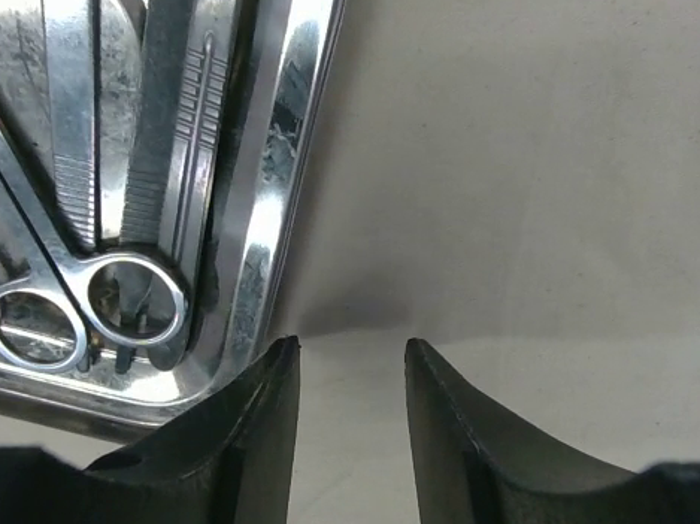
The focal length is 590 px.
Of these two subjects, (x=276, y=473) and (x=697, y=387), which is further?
(x=697, y=387)

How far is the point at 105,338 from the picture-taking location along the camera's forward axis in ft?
0.55

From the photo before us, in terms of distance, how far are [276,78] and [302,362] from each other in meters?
0.08

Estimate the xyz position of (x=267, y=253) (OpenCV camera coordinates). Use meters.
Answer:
(-0.021, -0.002, 0.148)

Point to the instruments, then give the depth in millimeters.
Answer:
[66,139], 138 millimeters

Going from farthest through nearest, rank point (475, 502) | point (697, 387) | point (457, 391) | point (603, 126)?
point (697, 387) > point (603, 126) > point (457, 391) > point (475, 502)

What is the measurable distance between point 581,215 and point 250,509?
0.331 ft

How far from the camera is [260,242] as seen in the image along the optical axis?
0.15m

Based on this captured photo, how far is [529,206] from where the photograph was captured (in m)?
0.14

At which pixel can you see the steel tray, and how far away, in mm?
(311, 81), 127 mm

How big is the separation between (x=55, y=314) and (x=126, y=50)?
7.7cm

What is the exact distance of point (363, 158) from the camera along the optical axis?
136 mm

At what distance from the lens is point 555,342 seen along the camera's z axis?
6.14 inches

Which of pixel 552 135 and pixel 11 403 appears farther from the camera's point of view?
pixel 11 403

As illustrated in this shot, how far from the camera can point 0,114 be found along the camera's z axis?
0.14 meters

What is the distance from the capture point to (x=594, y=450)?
0.17m

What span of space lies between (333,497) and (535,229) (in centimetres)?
11.2

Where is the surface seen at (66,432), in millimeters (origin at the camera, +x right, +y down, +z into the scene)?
(-90, 54, 185)

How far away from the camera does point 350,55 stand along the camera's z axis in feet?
0.41
